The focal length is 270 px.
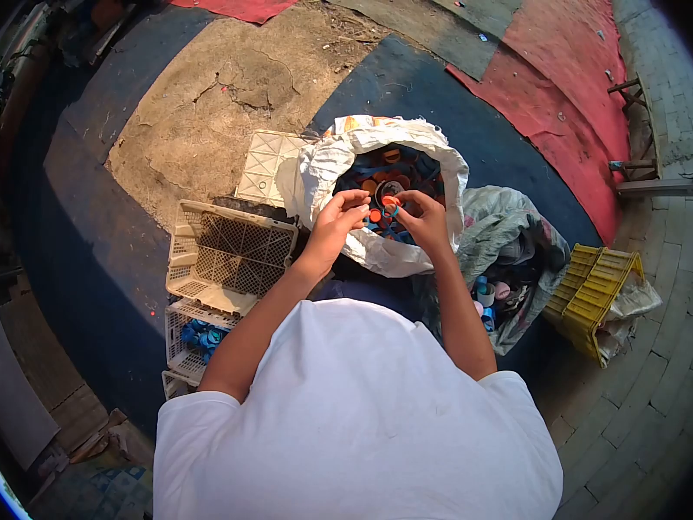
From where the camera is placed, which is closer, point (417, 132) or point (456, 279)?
point (456, 279)

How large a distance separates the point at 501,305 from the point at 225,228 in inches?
42.50

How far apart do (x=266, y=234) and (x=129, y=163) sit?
136.6 cm

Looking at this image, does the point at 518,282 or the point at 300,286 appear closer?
the point at 300,286

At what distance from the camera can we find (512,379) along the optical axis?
31.2cm

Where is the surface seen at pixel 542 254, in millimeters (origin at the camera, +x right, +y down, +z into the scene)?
(659, -20, 713)

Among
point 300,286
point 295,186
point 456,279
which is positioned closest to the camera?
point 300,286

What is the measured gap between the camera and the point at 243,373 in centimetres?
35.0

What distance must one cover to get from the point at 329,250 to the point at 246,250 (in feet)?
2.33

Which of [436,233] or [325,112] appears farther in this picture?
[325,112]

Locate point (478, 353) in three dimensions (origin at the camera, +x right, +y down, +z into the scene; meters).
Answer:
(0.219, 0.154, 0.381)

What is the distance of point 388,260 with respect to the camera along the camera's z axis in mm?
547

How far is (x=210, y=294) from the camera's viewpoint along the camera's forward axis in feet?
3.01

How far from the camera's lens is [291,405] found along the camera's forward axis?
0.661 feet

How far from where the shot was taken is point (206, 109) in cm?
131.2

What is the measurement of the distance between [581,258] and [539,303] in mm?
1154

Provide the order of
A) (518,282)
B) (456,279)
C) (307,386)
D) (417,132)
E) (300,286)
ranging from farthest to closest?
(518,282)
(417,132)
(456,279)
(300,286)
(307,386)

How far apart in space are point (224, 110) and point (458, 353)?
170.6 cm

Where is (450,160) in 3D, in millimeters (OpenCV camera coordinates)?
(215, -205, 489)

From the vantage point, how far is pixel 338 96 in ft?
4.33

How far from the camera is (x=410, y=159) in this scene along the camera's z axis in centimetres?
60.2

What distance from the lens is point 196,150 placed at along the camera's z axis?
1.34 meters

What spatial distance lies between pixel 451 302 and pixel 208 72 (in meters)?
1.86
